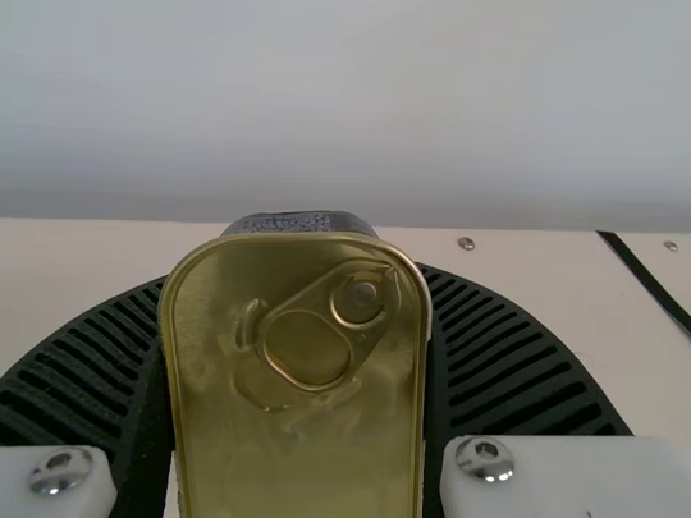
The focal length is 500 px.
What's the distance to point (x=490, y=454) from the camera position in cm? 7 cm.
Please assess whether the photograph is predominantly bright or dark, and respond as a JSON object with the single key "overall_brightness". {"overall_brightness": "bright"}
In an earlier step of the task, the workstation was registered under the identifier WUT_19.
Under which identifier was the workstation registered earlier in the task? The workstation was registered under the identifier WUT_19.
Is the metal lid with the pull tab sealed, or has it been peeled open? The metal lid is sealed.
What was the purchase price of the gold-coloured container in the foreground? The purchase price cannot be determined from this photograph.
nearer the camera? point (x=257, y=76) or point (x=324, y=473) Point (x=324, y=473).
